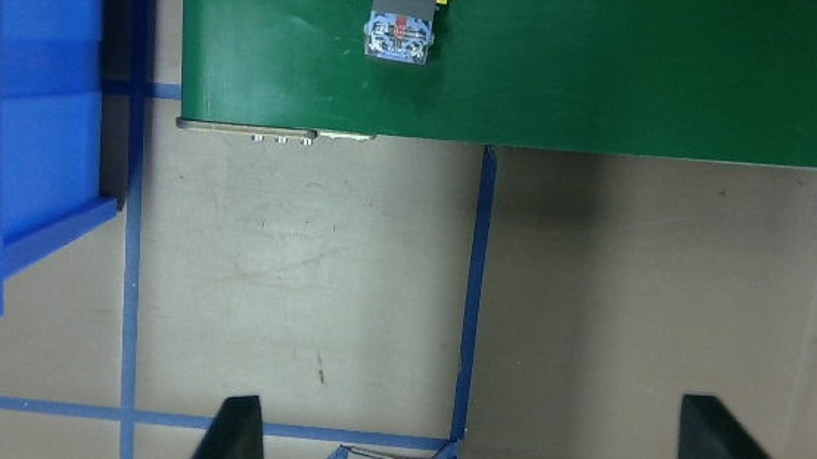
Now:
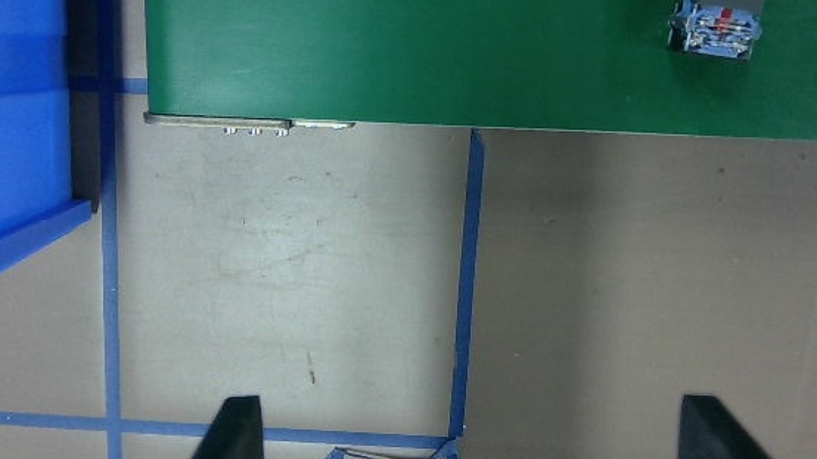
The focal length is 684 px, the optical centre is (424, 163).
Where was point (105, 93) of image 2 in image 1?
[136, 97]
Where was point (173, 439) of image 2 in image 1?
[184, 431]
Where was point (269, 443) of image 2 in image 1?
[276, 439]
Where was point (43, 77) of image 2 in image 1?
[79, 80]
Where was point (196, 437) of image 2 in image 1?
[203, 433]
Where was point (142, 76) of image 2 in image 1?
[173, 82]
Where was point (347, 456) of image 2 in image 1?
[351, 454]
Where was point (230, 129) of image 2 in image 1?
[258, 136]
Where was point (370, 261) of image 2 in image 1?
[382, 268]
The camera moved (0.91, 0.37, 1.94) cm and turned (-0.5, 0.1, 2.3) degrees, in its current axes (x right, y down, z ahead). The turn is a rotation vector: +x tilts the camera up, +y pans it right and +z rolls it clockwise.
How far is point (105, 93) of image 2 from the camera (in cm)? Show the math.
In image 1: (136, 97)
Lens distortion: small
Without the rotation = (136, 97) rotated by (0.5, -0.1, -2.3) degrees = (132, 103)
Parallax in x = 132 - 105 = 27 px
Pixels from centre = 132 - 424 = -292 px
Depth = (focal length · move right - pixels from centre · move ahead) / parallax = (684 · 0.91 - (-292) · 1.94) / 27 = (622.44 - (-566.48)) / 27 = 1188.92 / 27 = 44.0 cm
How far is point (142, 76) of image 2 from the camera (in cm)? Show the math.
In image 1: (173, 82)
Lens distortion: small
Without the rotation = (173, 82) rotated by (0.5, -0.1, -2.3) degrees = (168, 86)
Parallax in x = 168 - 142 = 26 px
Pixels from centre = 168 - 424 = -256 px
Depth = (focal length · move right - pixels from centre · move ahead) / parallax = (684 · 0.91 - (-256) · 1.94) / 26 = (622.44 - (-496.64)) / 26 = 1119.08 / 26 = 43.0 cm
